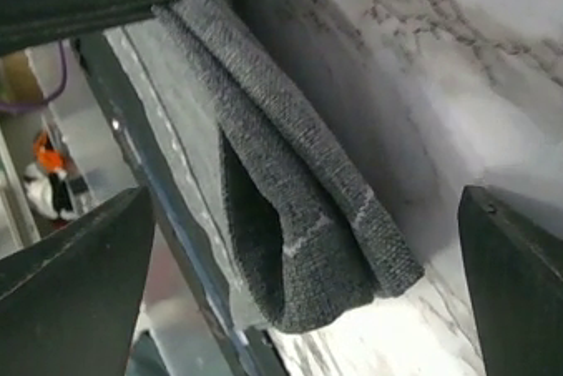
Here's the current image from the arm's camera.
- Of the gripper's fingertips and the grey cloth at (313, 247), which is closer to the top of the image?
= the gripper's fingertips
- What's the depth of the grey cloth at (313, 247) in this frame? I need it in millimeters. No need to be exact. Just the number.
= 162
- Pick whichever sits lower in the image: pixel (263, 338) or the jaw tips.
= pixel (263, 338)
